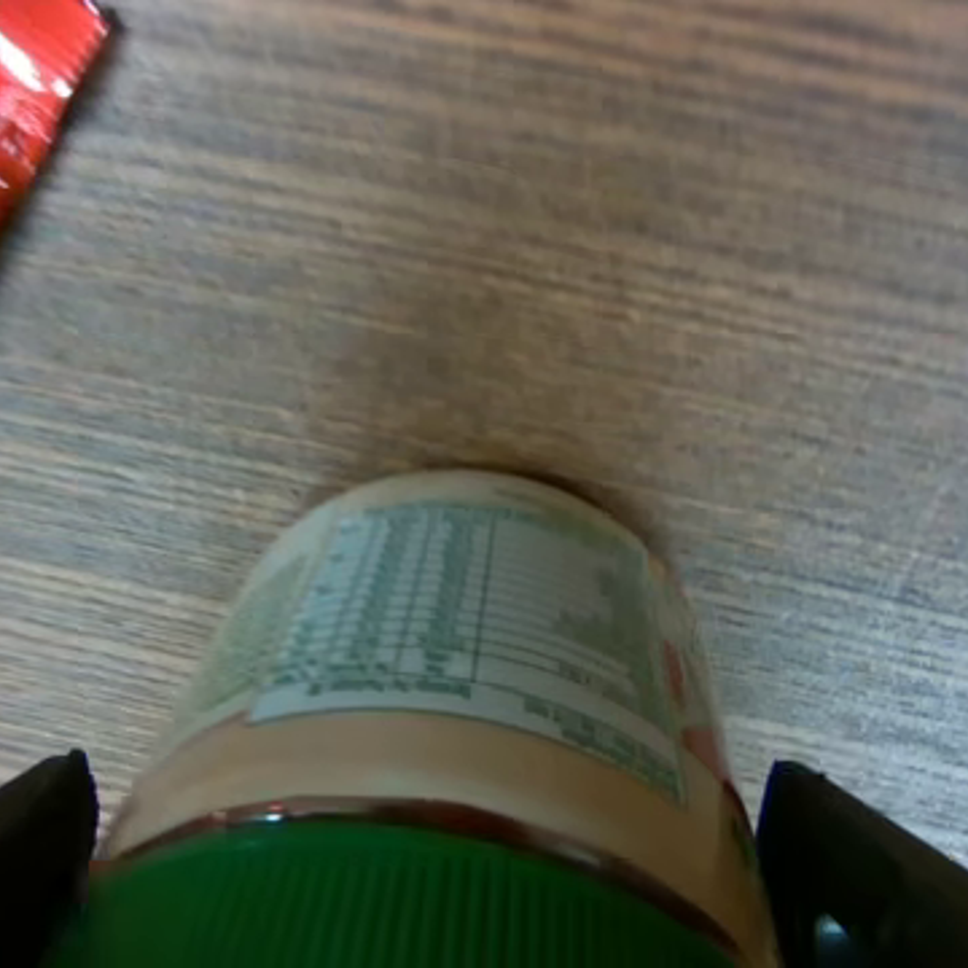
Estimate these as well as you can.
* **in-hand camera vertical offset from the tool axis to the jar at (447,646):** 1 inch up
